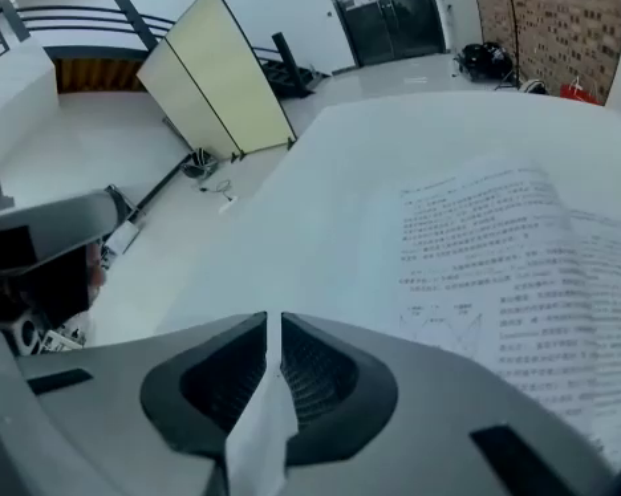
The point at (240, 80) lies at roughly 1.52 meters from the camera.
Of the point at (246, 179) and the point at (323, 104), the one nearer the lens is the point at (246, 179).
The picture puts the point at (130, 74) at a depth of 1.76 meters.
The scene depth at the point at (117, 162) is 2.36 meters.
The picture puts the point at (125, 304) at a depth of 1.50 meters.
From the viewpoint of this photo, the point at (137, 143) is 2.58 meters away.
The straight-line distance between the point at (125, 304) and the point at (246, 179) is 1.86 meters.
